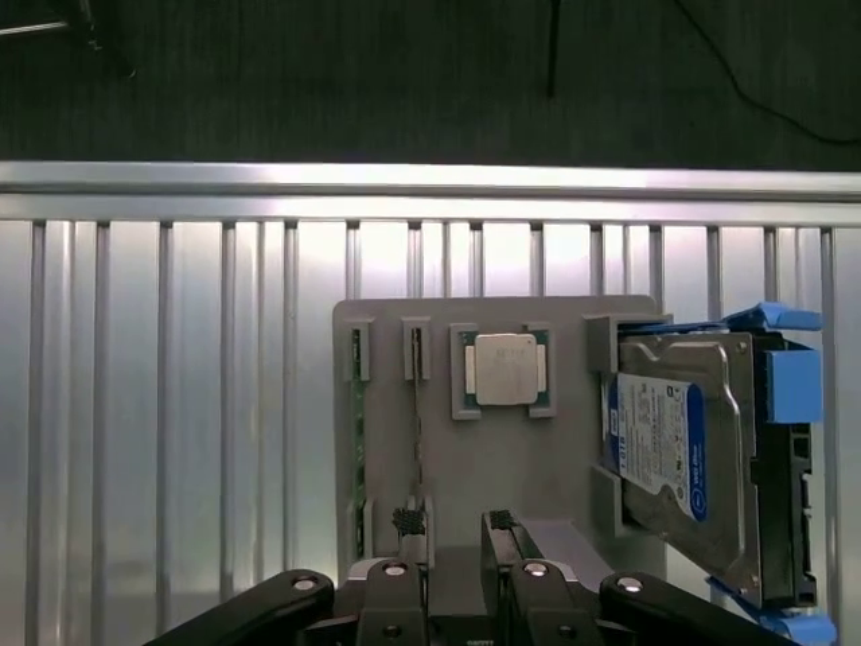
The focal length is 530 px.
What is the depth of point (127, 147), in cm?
116.5
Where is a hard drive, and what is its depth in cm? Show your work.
Position in the image: (713, 474)
Endpoints: (704, 333), (712, 575)
Apparent size = √((712 - 704)² + (575 - 333)²) = 242 px
Real size ≈ 10.0 cm
Depth = focal length × real size / apparent size = 530 × 10.0 / 242 = 21.9 cm
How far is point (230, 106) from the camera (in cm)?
118.1
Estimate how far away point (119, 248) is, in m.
0.335
